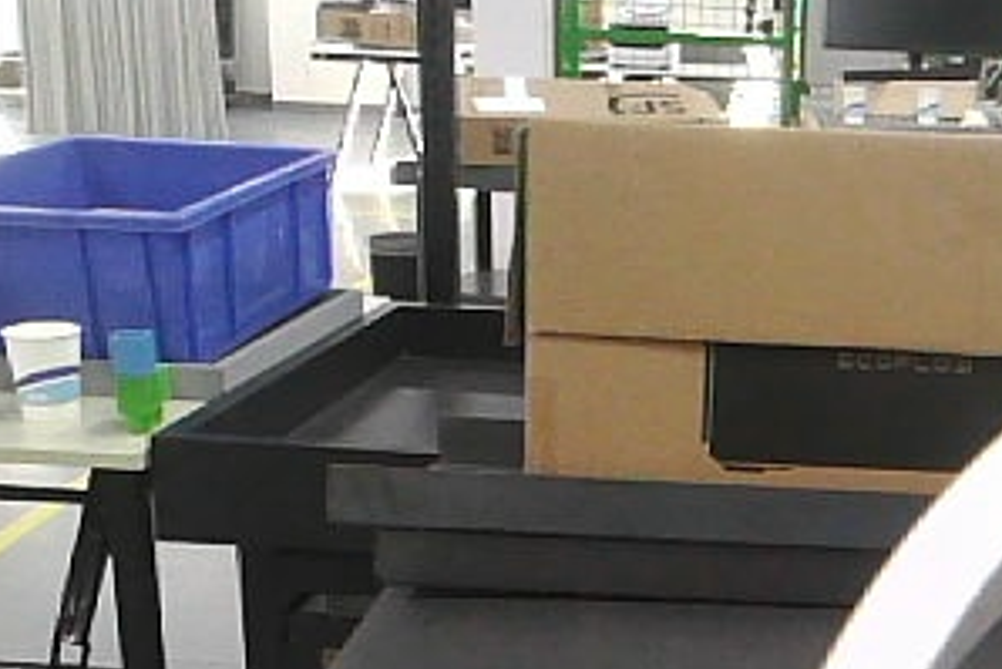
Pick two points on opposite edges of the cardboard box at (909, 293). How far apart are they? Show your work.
Physical span ≈ 22.1 cm
Edge pixels: (904, 490), (913, 137)
Span in pixels = √((913 - 904)² + (490 - 137)²) = 353 px
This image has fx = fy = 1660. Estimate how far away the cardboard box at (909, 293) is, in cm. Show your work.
Depth = focal length · physical span / span in pixels = 1660 · 22.1 / 353 = 103.9 cm
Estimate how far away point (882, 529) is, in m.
1.04
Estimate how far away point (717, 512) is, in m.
1.05
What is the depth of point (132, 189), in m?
2.15
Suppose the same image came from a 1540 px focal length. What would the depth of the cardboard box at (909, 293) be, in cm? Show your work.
Depth = focal length · physical span / span in pixels = 1540 · 22.1 / 353 = 96.4 cm
